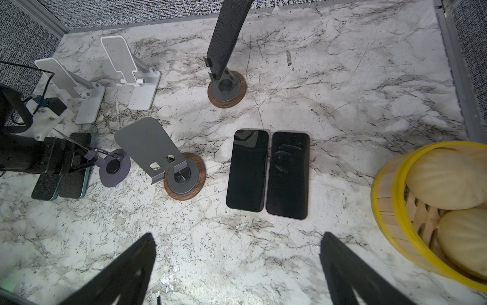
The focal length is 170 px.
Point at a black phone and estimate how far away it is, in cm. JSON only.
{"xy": [246, 188], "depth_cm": 32.5}
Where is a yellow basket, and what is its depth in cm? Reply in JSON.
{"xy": [406, 219], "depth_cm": 21.4}
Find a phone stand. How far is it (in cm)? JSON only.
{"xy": [125, 64], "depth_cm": 39.3}
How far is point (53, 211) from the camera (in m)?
0.408
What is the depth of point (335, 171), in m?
0.308
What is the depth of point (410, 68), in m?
0.337
